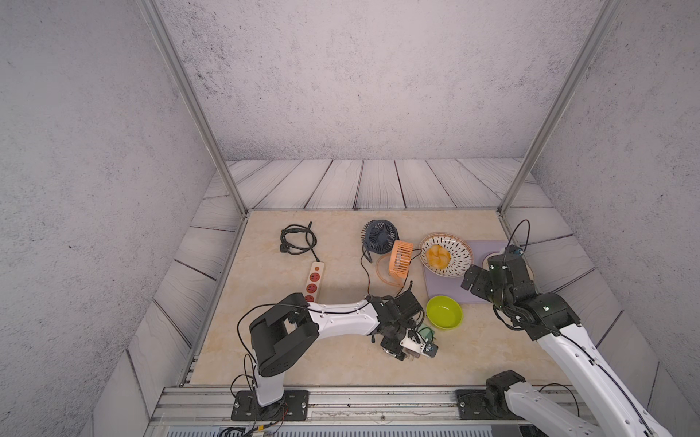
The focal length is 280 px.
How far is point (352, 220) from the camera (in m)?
1.195
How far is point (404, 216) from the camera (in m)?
1.217
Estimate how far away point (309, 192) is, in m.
1.204
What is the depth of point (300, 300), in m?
0.497
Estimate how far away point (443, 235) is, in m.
1.094
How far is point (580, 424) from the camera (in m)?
0.498
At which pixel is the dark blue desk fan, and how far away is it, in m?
(378, 236), 1.019 m
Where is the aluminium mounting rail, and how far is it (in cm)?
(423, 405), 75.9 cm
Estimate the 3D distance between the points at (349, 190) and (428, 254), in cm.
43.2
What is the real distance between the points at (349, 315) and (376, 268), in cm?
47.5
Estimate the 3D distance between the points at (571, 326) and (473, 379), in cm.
42.6
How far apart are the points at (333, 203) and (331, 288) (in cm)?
42.3
